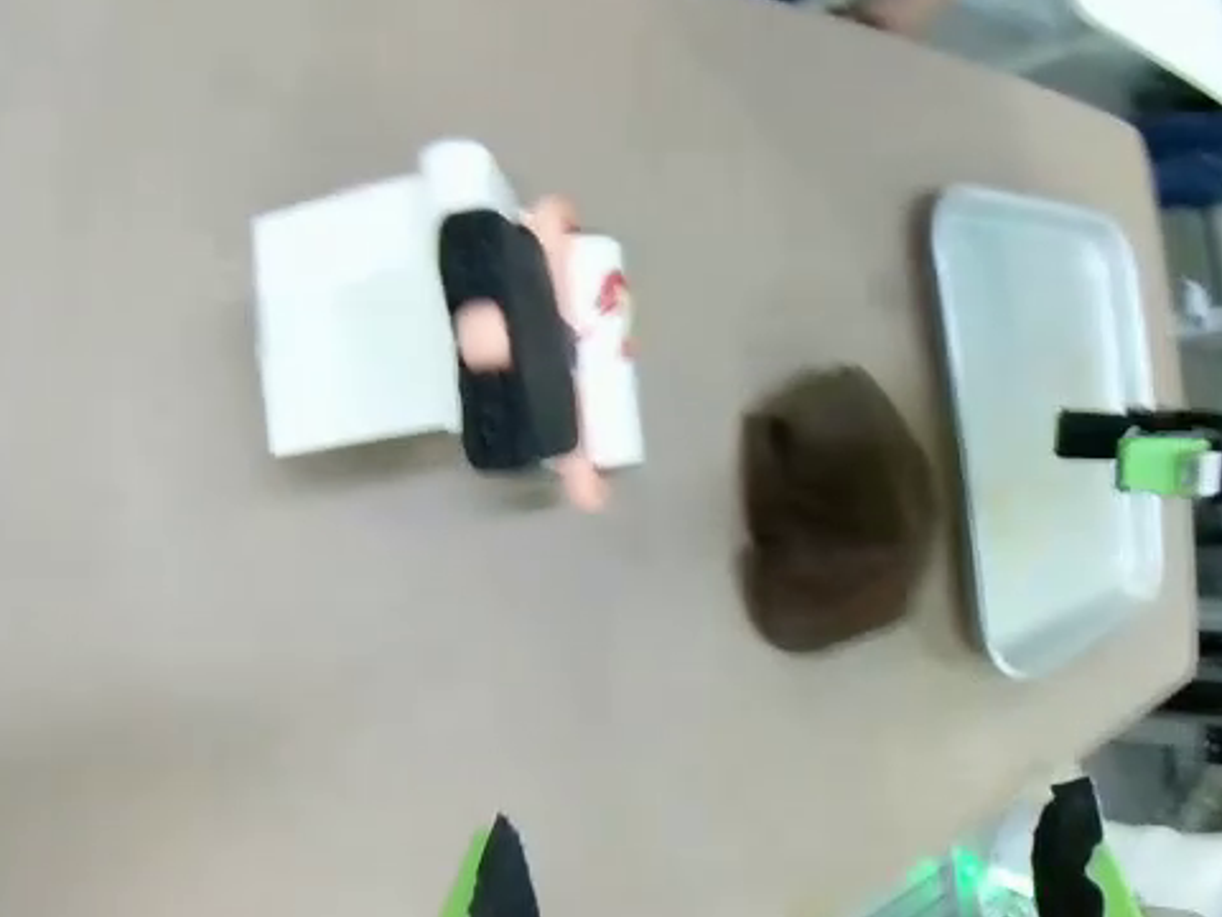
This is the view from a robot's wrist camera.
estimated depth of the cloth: 51 centimeters
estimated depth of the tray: 68 centimeters
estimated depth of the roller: 26 centimeters
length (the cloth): 16 centimeters
